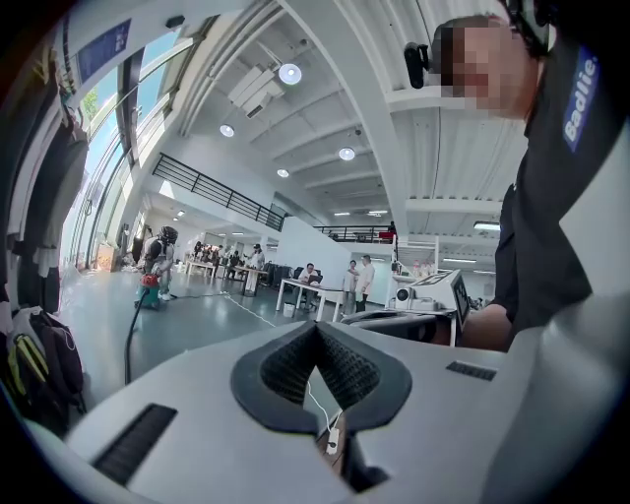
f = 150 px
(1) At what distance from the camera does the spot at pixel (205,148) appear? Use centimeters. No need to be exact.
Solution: Approximately 440 cm.
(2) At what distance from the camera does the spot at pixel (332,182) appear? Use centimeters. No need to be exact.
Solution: Approximately 780 cm.
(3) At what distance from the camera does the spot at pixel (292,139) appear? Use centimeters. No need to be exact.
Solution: Approximately 555 cm.
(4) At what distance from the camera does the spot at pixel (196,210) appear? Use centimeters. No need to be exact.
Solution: Approximately 484 cm.
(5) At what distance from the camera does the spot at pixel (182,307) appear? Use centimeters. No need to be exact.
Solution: Approximately 186 cm.
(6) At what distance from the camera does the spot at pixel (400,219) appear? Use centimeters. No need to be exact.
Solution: Approximately 281 cm.
